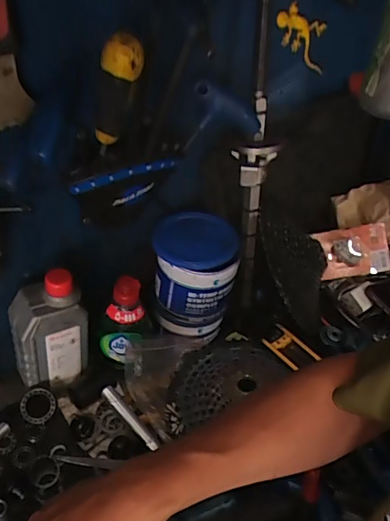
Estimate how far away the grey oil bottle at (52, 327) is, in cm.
57.4
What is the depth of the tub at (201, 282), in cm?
62.4
